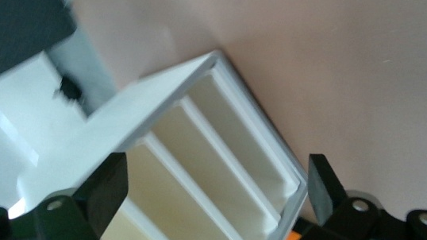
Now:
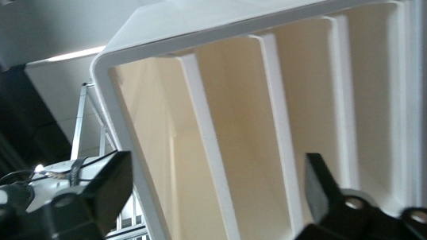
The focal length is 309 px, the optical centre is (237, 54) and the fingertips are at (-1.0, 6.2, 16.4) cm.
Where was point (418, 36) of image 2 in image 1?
[234, 82]
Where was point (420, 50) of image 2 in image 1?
[239, 89]
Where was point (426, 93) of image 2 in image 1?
[258, 110]
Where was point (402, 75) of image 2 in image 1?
[241, 108]
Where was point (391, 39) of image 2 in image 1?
[221, 92]
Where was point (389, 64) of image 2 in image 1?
[231, 105]
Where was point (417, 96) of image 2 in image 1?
[255, 115]
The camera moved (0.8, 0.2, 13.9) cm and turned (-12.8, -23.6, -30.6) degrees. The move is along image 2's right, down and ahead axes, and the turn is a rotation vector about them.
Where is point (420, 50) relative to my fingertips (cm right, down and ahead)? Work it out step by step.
In image 1: (239, 89)
Lens distortion: small
With the camera's turn undone = (239, 89) rotated by (12.8, 23.6, 30.6) degrees = (367, 54)
Parallax in x = 367 - 420 = -53 px
Pixels from centre = 367 - 237 = 130 px
Depth = (focal length × move right - pixels from centre × move ahead) / parallax = (309 × 0.8 - 130 × 13.9) / (-53) = (247.2 - 1807) / (-53) = -1559.8 / (-53) = 29.4 cm
Right of the camera ≈ 17.6 cm
Down from the camera ≈ -0.4 cm
Offset = (right, down, depth) - fingertips = (17.6, -0.4, 29.4) - (-1.0, 6.2, 16.4) = (18.6, -6.6, 13.0) cm
Would closing now pinch that exact spot? no
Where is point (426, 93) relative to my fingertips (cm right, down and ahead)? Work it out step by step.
In image 1: (258, 110)
Lens distortion: small
With the camera's turn undone = (258, 110) rotated by (12.8, 23.6, 30.6) degrees = (373, 84)
Parallax in x = 373 - 426 = -53 px
Pixels from centre = 373 - 237 = 136 px
Depth = (focal length × move right - pixels from centre × move ahead) / parallax = (309 × 0.8 - 136 × 13.9) / (-53) = (247.2 - 1890.4) / (-53) = -1643.2 / (-53) = 31.0 cm
Right of the camera ≈ 19.3 cm
Down from the camera ≈ 4.0 cm
Offset = (right, down, depth) - fingertips = (19.3, 4.0, 31.0) - (-1.0, 6.2, 16.4) = (20.3, -2.2, 14.6) cm
Would closing now pinch that exact spot? no
